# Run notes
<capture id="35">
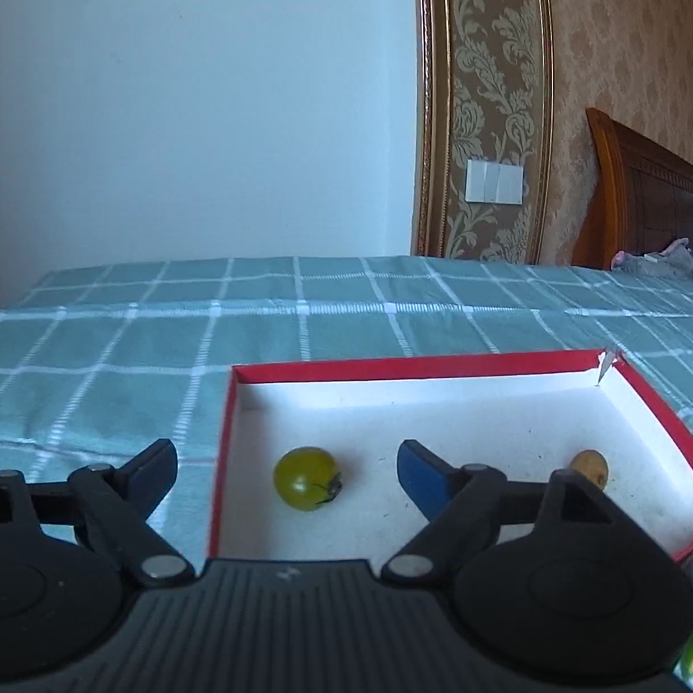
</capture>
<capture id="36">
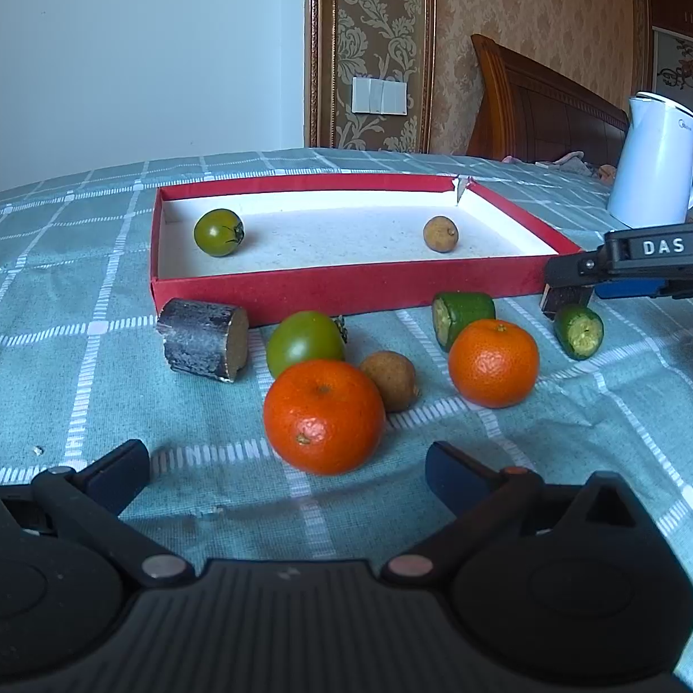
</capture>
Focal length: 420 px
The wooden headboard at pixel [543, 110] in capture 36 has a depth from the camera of 114.3 centimetres.
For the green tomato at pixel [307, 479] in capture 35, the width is 3.4 centimetres.
